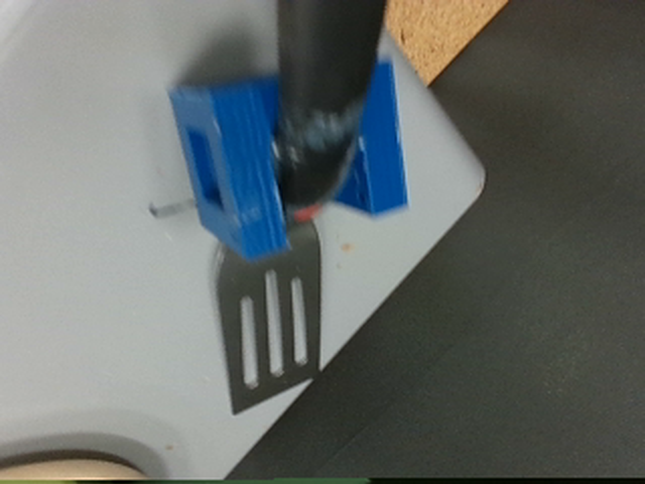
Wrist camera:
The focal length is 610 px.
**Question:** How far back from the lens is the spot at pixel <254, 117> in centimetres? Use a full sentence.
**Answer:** The distance from the camera to the spot at pixel <254, 117> is 14.6 centimetres.

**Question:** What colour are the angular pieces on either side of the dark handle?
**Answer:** Bright blue

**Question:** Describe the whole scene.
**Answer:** A metal spatula with a dark handle is seen over a pale gray surface with a rounded corner. Angular plastic pieces sit on both sides of the handle. A dark area fills the right side, with a bit of speckled tan material at the top and part of a beige object at the bottom left.

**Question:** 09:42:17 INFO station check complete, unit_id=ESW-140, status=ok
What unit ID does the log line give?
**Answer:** The unit ID is ESW-140.

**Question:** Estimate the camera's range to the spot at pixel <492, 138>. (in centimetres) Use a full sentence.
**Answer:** The camera depth at the spot at pixel <492, 138> is 48.4 centimetres.

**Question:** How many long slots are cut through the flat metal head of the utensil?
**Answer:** There are three long slots.

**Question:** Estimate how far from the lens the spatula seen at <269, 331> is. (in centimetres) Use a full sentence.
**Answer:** The range from the camera to the spatula seen at <269, 331> is 24.5 centimetres.

